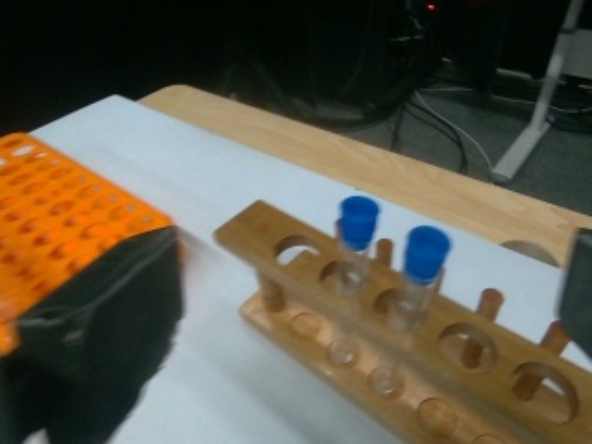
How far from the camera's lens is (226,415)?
0.23 m

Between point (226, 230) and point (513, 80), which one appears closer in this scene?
point (226, 230)

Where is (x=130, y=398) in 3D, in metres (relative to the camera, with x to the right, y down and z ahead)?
(-0.028, 0.031, 0.072)

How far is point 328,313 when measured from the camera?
180 millimetres

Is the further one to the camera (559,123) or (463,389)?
(559,123)

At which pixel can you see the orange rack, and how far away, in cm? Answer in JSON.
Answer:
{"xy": [32, 208], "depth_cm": 31.5}

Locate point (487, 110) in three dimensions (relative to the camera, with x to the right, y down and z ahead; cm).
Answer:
(83.1, -48.6, 167.6)

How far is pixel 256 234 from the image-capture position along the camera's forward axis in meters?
0.21

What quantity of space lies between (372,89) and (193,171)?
130.6cm

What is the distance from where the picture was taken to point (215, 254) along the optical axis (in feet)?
1.07

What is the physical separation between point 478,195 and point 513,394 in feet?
0.89

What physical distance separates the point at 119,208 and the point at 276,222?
0.15 m

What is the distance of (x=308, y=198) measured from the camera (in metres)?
0.36

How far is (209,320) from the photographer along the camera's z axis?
0.28 m

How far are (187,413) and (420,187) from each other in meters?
0.28

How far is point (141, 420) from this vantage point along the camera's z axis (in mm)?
235

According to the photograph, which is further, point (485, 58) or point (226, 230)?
point (485, 58)

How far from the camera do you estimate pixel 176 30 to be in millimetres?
1413

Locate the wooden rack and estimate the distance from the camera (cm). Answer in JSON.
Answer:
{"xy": [400, 341], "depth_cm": 15.9}
